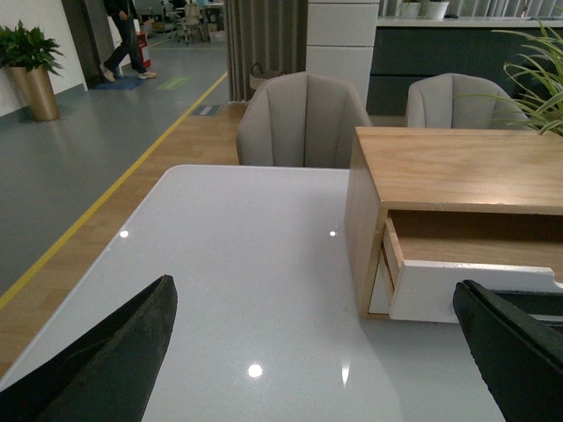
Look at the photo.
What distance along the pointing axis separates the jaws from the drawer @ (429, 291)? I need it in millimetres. Roughly 189 mm
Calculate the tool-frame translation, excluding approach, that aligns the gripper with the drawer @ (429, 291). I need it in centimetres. Right by 14.1 cm; down by 17.2 cm
